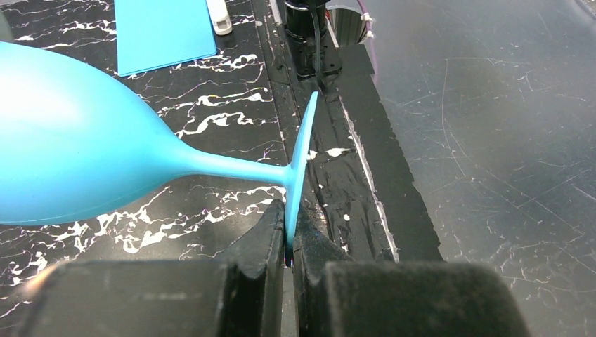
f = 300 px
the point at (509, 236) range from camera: 34.4cm
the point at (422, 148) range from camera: 39.8cm
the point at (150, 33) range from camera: 51.2cm
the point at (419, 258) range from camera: 33.7cm
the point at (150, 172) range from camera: 13.2cm
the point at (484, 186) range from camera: 37.2cm
